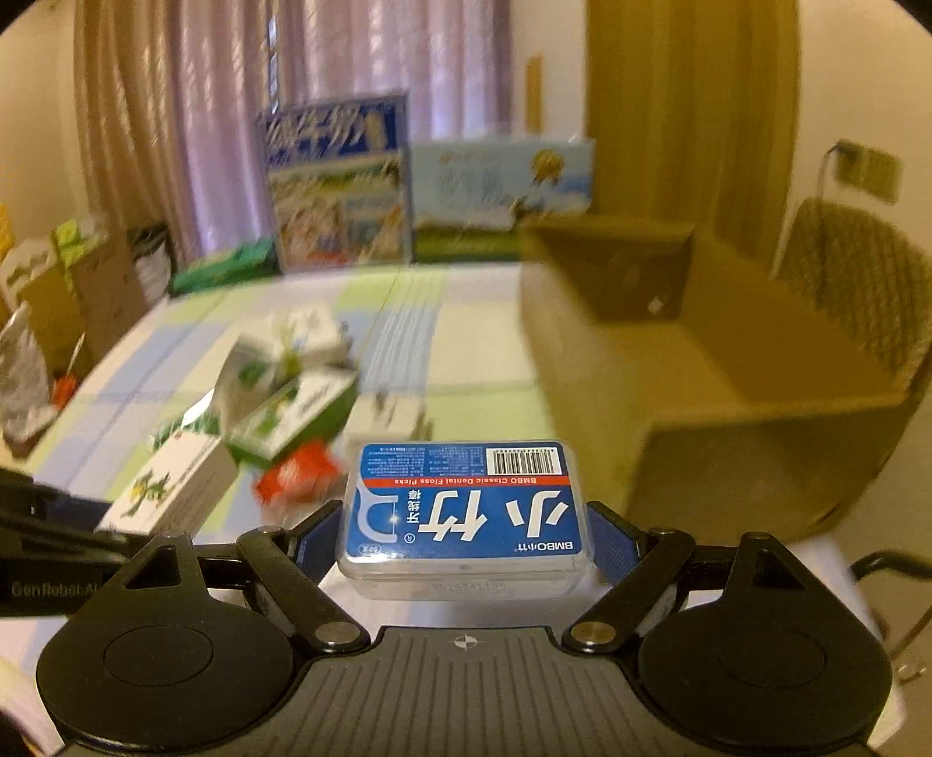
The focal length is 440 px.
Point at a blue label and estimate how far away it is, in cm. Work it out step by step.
Pixel: (422, 500)
Opposite edges: (352, 503), (573, 499)
Apparent size = √((573 - 352)² + (503 - 499)²) = 221 px
True size ≈ 6.7 cm
Distance from the camera = focal length · true size / apparent size = 440 · 6.7 / 221 = 13.3 cm
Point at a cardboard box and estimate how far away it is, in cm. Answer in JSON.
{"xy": [176, 490], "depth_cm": 17.8}
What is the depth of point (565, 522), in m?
0.122
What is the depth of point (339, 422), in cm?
36.7
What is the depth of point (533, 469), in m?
0.136
